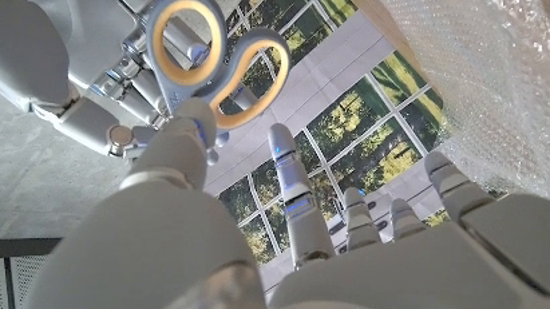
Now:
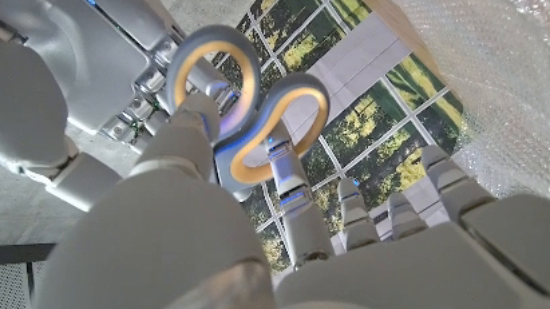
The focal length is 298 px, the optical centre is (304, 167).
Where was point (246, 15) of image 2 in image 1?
[235, 10]
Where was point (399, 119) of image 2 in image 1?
[383, 115]
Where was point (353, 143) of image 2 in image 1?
[339, 138]
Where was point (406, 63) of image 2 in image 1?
[390, 60]
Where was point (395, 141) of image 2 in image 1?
[379, 135]
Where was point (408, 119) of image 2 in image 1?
[392, 115]
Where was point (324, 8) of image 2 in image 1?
[312, 5]
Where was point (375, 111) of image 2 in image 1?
[360, 107]
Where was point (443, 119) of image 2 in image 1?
[425, 115]
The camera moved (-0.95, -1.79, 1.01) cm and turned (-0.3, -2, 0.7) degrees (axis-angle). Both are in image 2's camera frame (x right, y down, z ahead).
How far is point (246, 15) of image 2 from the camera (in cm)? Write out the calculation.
Same point in image 1: (235, 10)
Lens distortion: small, but non-square pixels can throw off triangulation
Estimated depth ≈ 94.4 cm
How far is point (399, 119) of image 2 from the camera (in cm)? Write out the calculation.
Same point in image 1: (383, 115)
Lens distortion: small
Corrected for the turn = (383, 115) rotated by (0.3, 2, -0.7) degrees = (394, 112)
Disparity in y = 112 - 119 = -7 px, too small to triangulate
Estimated depth ≈ 66.3 cm
